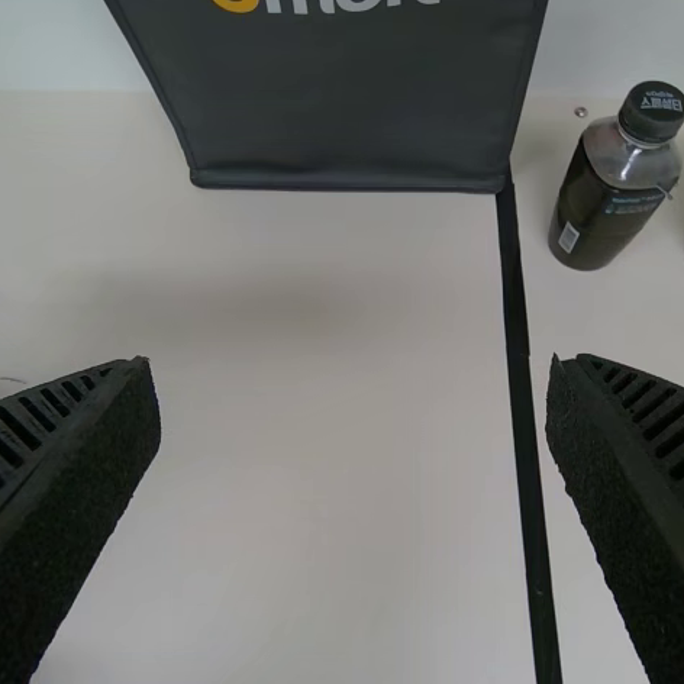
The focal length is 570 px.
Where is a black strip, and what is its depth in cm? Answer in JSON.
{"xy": [513, 281], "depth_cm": 50.4}
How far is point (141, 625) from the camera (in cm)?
38.7
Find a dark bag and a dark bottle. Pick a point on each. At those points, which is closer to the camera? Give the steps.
Dark bag: pixel (292, 89), depth ≈ 44.7 cm
Dark bottle: pixel (626, 165), depth ≈ 39.3 cm
Compare the depths: 39.3 < 44.7
Answer: dark bottle
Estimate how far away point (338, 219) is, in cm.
53.2
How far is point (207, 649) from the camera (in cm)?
38.1
